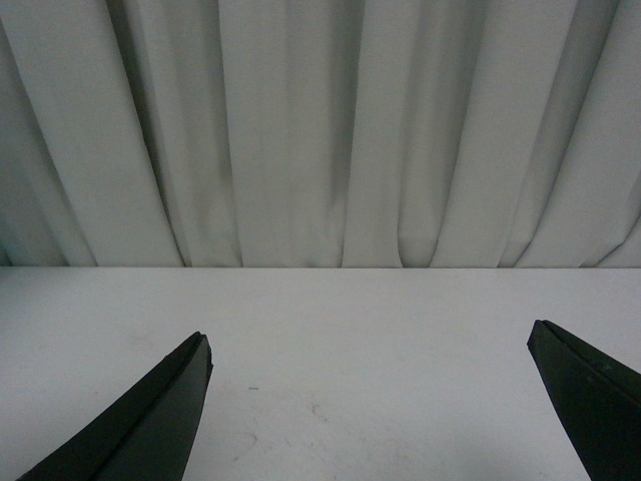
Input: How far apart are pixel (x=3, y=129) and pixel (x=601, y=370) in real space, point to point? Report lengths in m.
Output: about 0.612 m
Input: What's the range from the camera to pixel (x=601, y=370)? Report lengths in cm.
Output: about 7.7 cm
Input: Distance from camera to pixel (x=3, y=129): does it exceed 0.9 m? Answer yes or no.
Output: no
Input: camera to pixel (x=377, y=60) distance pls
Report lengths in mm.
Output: about 392 mm
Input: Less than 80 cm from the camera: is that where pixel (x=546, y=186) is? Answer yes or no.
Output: yes
